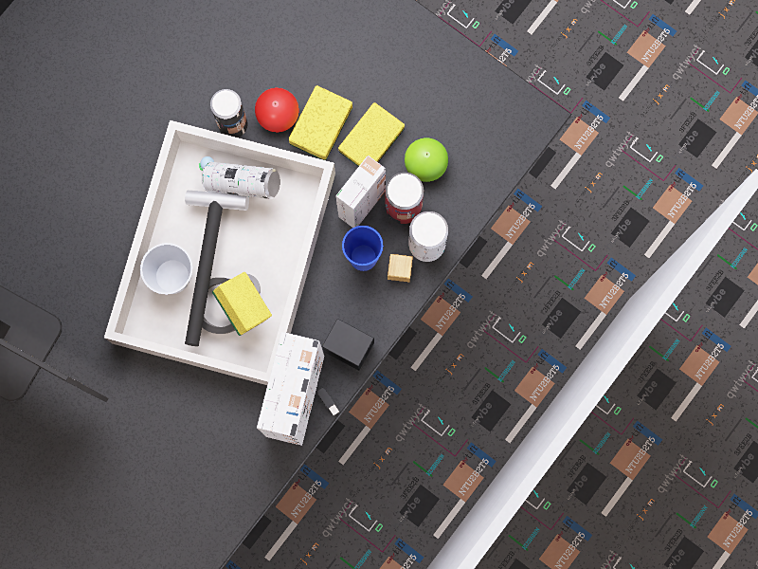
distance from the plug at (x=327, y=400) to the sponge at (x=371, y=136) is roughly 0.48 m
distance from the cup at (x=362, y=247) to the surface at (x=89, y=447) is roughly 0.59 m
distance from the surface at (x=171, y=241) to the surface at (x=179, y=311) is roughly 0.13 m
distance from the surface at (x=332, y=349) to the surface at (x=390, y=366) is roughly 1.03 m
distance from the surface at (x=210, y=61) to the surface at (x=616, y=103) is roughly 1.32 m
The cup at (x=362, y=247) has a depth from the camera of 2.66 m.
